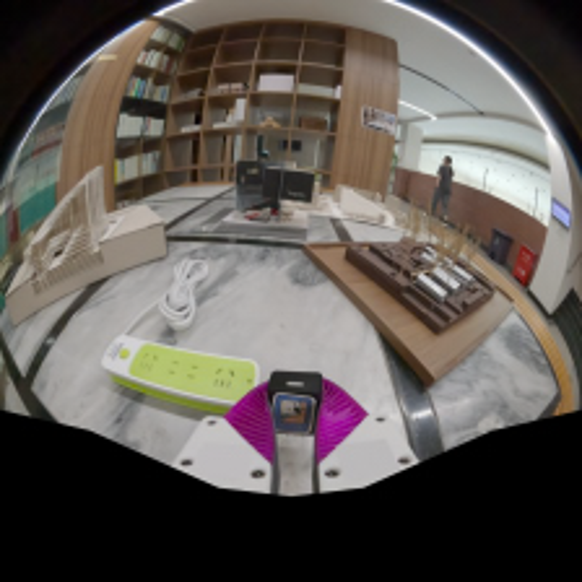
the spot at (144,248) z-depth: 433 mm
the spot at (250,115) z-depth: 2246 mm
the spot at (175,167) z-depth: 2642 mm
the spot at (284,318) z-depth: 349 mm
